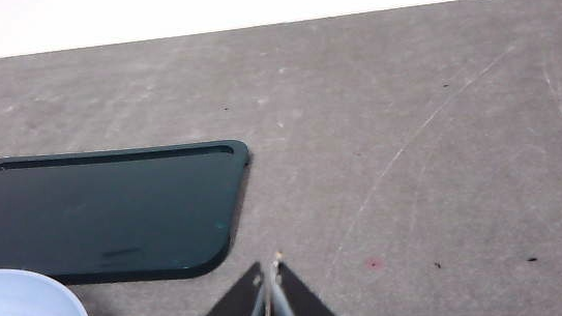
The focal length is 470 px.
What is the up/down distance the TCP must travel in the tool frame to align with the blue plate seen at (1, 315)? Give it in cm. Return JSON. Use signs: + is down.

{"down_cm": 11.0}

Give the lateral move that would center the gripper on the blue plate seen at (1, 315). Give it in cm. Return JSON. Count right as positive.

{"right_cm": -16.7}

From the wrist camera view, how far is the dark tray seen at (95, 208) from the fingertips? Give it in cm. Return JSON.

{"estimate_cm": 28.1}

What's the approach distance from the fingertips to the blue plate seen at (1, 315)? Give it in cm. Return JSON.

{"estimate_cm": 14.0}

